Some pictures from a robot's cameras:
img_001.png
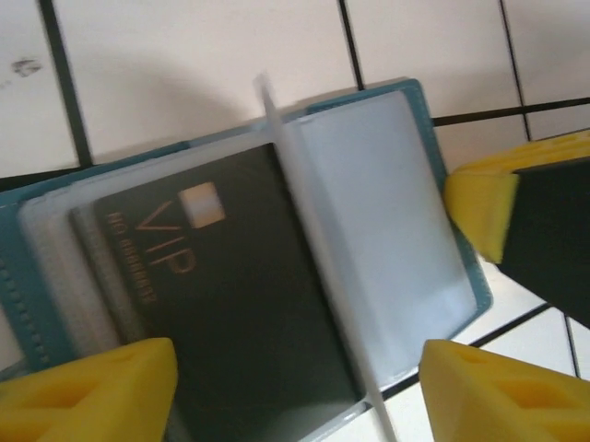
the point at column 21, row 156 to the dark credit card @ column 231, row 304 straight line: 6.8 cm
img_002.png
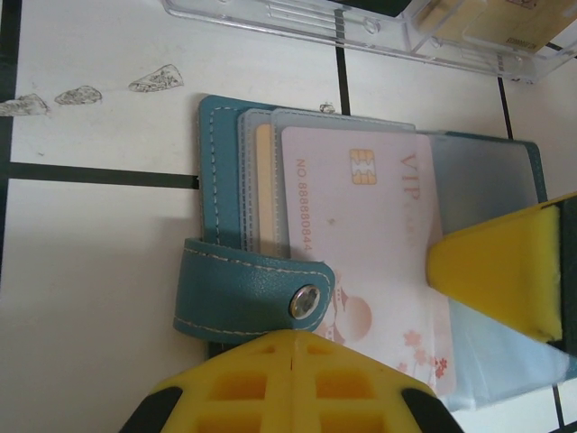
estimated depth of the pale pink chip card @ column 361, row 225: 11.0 cm
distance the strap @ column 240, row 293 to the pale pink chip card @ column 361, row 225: 4.7 cm
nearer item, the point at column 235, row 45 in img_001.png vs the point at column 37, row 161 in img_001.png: the point at column 37, row 161 in img_001.png
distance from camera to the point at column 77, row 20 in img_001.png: 10.1 cm
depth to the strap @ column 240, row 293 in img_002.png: 8.1 cm
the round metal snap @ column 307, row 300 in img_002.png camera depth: 9.0 cm
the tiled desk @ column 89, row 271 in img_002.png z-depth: 8.5 cm
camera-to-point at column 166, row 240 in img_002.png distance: 9.4 cm
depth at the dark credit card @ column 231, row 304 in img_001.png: 10.3 cm
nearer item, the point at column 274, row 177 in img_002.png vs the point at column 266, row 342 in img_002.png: the point at column 266, row 342 in img_002.png
